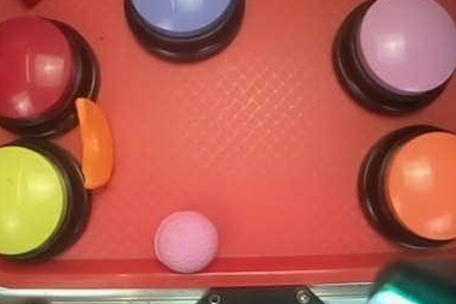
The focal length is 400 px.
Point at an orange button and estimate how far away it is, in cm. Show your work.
Pixel: (436, 177)
Opposite edges: (438, 132), (438, 239)
Apparent size = 239 - 132 = 107 px
Actual size ≈ 6.9 cm
Depth = focal length × actual size / apparent size = 400 × 6.9 / 107 = 25.8 cm
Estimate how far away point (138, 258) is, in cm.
27.7
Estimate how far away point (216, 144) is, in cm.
28.3
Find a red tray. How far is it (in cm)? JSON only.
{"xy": [250, 137], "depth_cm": 28.4}
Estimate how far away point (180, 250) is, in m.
0.250
